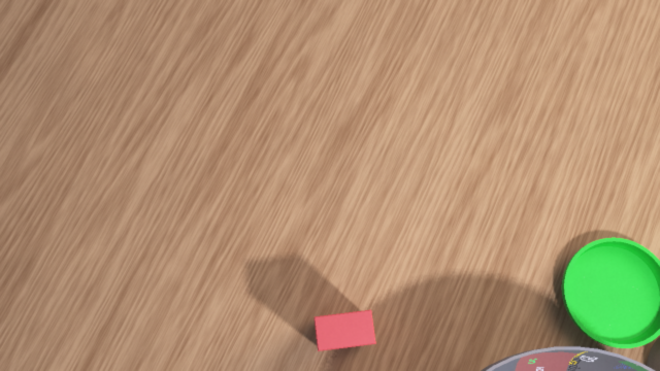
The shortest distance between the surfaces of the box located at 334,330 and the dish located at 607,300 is 18.1cm.
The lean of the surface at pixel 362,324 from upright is 90 deg.
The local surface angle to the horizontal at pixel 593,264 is 0 deg.
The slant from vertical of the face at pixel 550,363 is 22 deg.
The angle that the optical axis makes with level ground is 76 deg.
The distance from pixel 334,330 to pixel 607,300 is 27.1cm.
